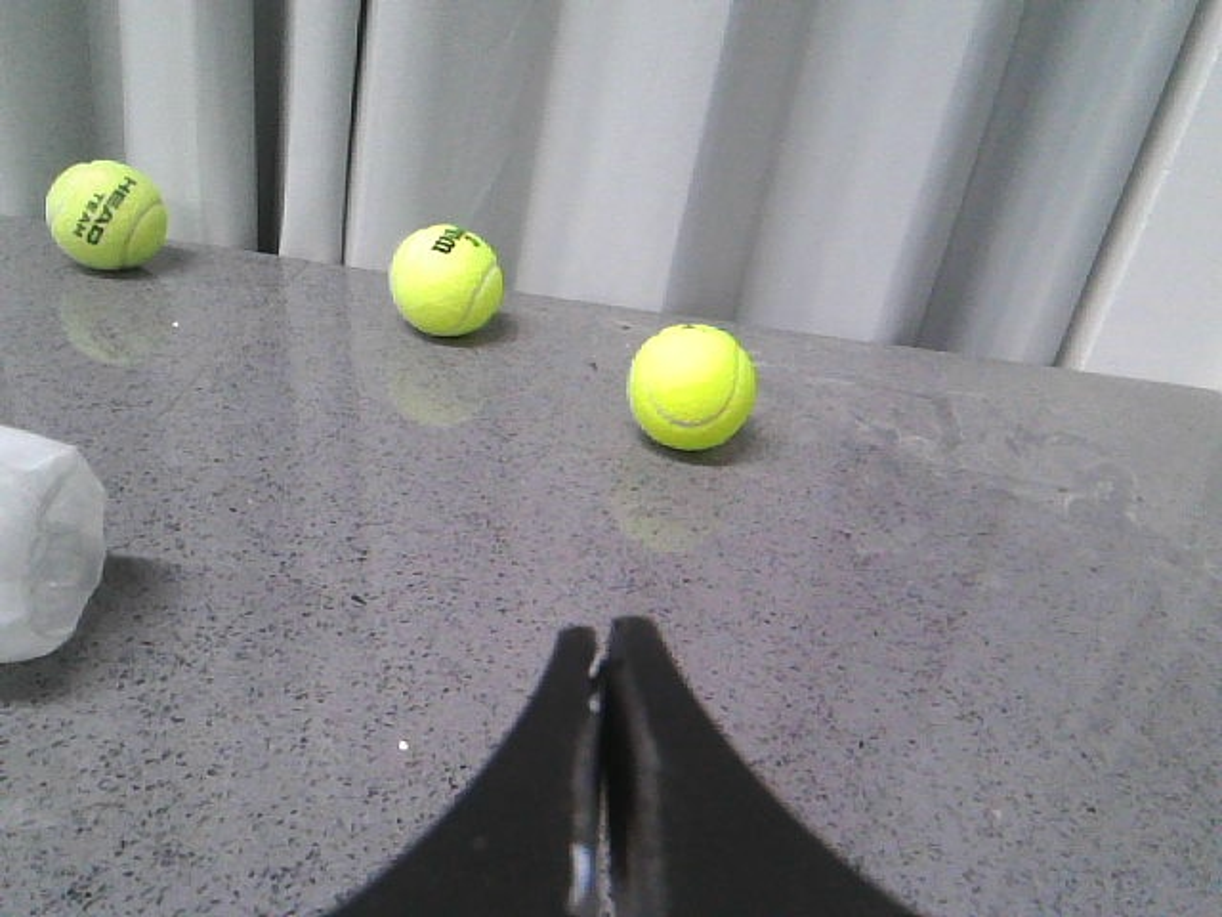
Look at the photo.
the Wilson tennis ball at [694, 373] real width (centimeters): 6.6
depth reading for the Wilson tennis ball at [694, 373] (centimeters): 47.0
